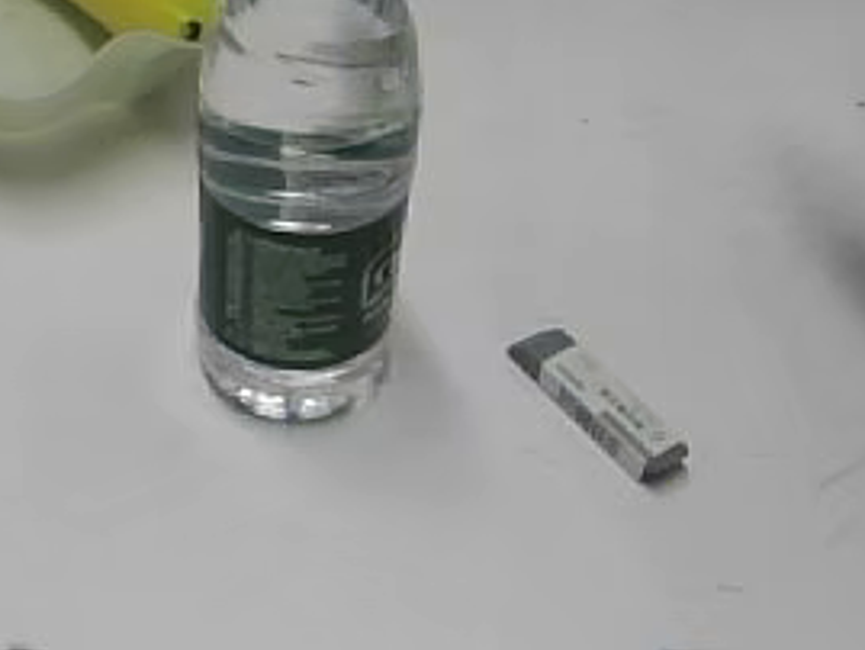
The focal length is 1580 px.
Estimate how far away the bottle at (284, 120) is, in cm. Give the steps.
True size ≈ 5.7 cm
Opposite edges: (197, 120), (419, 120)
Apparent size = 419 - 197 = 222 px
Depth = focal length · true size / apparent size = 1580 · 5.7 / 222 = 40.6 cm
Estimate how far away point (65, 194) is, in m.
0.530
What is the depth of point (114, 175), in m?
0.539
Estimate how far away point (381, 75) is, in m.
0.390
